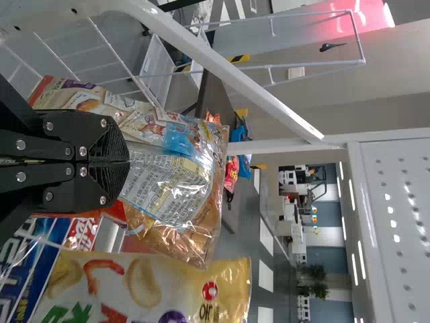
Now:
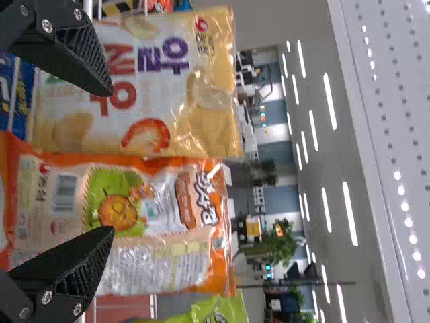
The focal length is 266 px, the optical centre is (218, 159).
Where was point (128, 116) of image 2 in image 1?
out of view
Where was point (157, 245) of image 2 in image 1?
out of view
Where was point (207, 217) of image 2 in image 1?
out of view
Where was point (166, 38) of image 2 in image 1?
[167, 307]
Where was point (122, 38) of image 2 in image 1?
[123, 296]
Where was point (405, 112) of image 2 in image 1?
out of view
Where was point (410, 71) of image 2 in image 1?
out of view
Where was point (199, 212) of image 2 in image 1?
out of view
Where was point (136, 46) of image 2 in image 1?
[133, 312]
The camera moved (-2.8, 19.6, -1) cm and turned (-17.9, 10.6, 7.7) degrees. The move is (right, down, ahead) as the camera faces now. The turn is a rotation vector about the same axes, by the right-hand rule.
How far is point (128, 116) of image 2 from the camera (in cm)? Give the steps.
Same point in image 1: out of view, so can't triangulate
Depth ≈ 26.6 cm
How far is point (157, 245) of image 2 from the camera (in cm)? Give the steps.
Same point in image 1: out of view, so can't triangulate
Depth ≈ 24.1 cm
